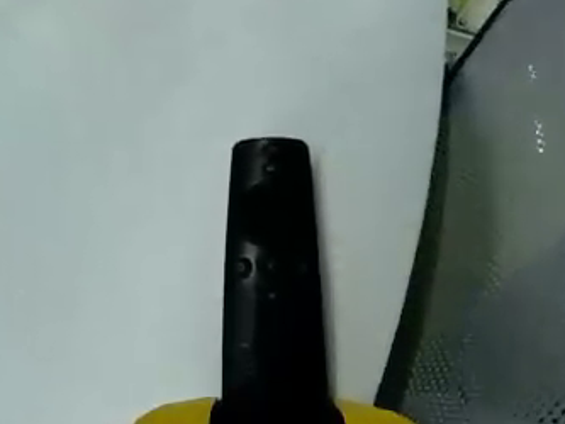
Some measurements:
Question: How far is the white worktop at (63, 177) from me, looking through this camera (metres)?
Answer: 0.19

Question: How far from the camera would you say the black remote control at (272, 295) is (metres)?
Answer: 0.12

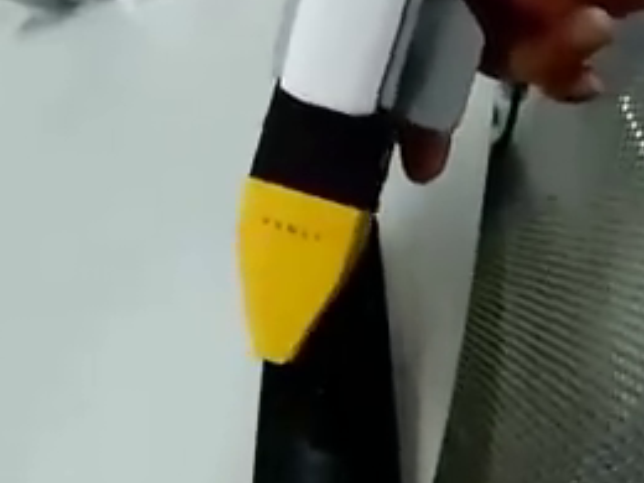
Question: How far is the point at (511, 424) from me, looking through this camera (metres)?
Answer: 0.15

Question: How far from the camera would you say the point at (474, 214) is (metres)?
Answer: 0.21

